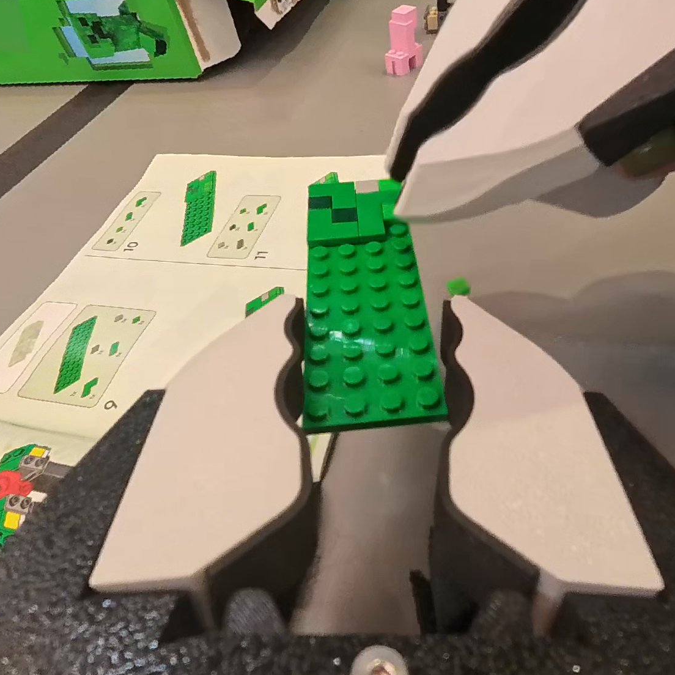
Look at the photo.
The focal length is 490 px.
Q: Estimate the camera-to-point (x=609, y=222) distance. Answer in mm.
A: Estimated at 228 millimeters.
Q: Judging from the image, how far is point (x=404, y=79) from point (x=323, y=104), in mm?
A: Close to 64 millimeters.
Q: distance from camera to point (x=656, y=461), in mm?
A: It's roughly 76 millimeters from the lens.
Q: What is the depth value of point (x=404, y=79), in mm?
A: Close to 360 millimeters.
